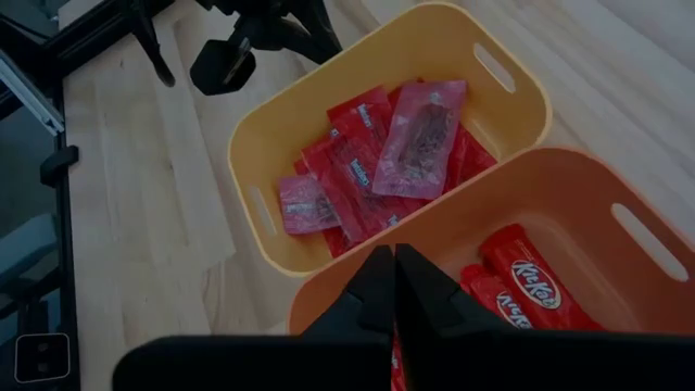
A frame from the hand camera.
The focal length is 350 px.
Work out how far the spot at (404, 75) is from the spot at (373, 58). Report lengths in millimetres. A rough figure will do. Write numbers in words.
Thirty-five millimetres.
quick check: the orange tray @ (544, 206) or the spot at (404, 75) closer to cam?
The orange tray @ (544, 206).
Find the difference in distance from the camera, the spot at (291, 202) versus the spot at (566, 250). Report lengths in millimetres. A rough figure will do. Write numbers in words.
Forty-four millimetres.
